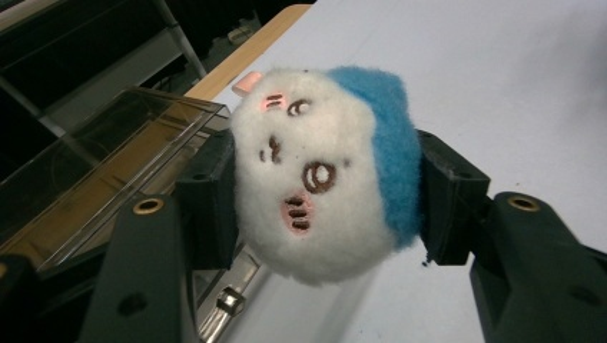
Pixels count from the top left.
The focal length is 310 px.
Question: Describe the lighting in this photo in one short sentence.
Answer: The lighting is fairly soft and dim, with the pale surface brighter than the dark background at the upper left.

Question: how much farther is the spot at (358, 60) compared to the spot at (222, 147)
(in centimeters) Round it.
Answer: 32 centimeters

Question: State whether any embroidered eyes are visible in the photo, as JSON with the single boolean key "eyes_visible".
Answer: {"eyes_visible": true}

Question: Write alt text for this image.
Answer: A white and blue plush toy with an embroidered face is held between two dark gripper jaws above a white surface.

Question: Of the spot at (215, 159) and the spot at (256, 56), which lies nearer to the camera?
Answer: the spot at (215, 159)

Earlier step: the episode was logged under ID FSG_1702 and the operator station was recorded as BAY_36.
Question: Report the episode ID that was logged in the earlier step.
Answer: FSG_1702

